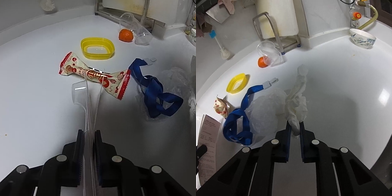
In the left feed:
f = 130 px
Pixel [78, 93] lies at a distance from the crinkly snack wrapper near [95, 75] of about 3.9 centimetres.
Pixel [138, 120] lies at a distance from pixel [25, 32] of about 39.8 centimetres.
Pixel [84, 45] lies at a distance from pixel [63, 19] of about 21.4 centimetres.
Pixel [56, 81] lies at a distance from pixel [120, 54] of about 15.8 centimetres.
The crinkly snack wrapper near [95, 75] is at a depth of 19.3 centimetres.
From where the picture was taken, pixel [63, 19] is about 38.3 centimetres away.
